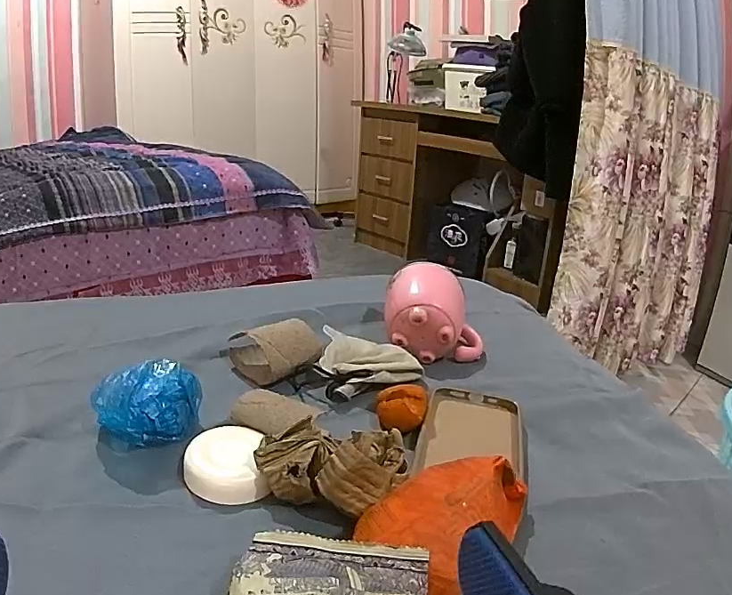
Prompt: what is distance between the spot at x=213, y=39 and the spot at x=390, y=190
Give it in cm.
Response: It comes to 120.7 centimetres.

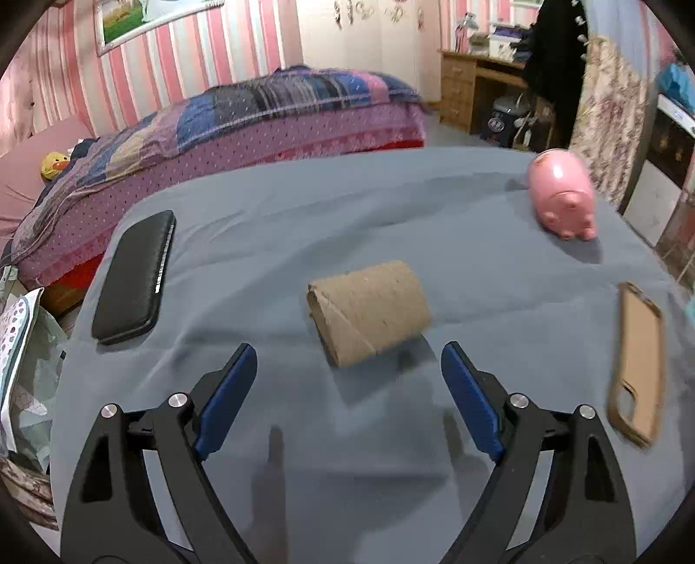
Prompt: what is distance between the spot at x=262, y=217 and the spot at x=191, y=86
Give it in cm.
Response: It comes to 282.1 centimetres.

